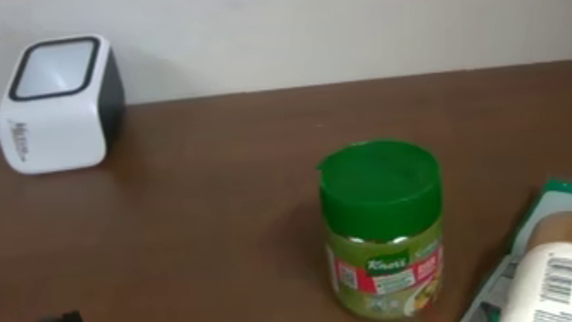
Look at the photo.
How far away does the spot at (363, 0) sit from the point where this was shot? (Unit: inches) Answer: 23
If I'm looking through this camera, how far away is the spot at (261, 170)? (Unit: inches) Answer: 19
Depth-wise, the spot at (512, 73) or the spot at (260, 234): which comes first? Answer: spot at (260, 234)
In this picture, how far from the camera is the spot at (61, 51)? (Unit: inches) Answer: 22
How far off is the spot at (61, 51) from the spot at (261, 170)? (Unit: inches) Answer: 9
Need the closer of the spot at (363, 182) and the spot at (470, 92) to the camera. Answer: spot at (363, 182)
